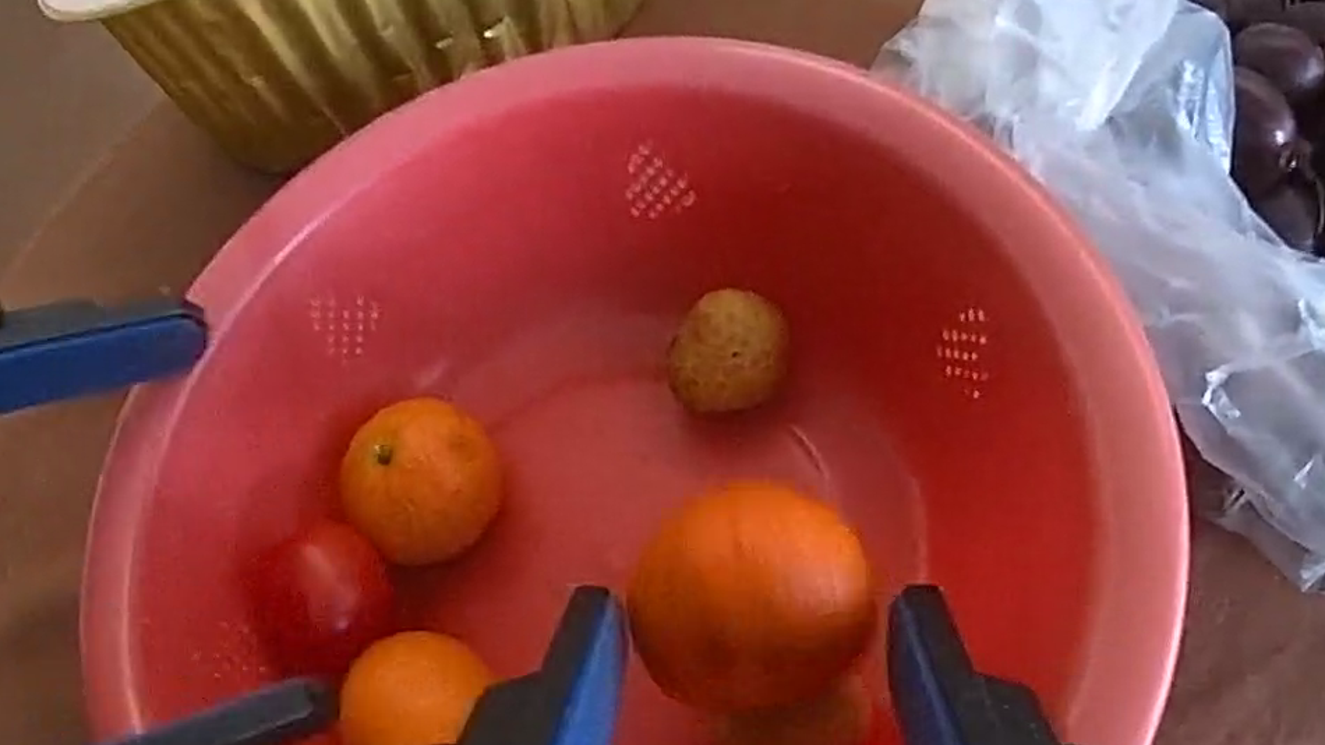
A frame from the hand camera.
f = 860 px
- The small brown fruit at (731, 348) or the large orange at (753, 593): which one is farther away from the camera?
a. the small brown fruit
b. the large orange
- a. the small brown fruit
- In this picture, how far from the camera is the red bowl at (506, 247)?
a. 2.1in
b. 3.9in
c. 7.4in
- c. 7.4in
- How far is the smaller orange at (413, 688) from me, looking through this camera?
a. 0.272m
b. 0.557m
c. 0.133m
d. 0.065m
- c. 0.133m
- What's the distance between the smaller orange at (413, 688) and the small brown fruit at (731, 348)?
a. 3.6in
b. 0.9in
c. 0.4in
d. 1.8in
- a. 3.6in
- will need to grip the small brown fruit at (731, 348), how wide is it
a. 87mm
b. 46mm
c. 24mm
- c. 24mm
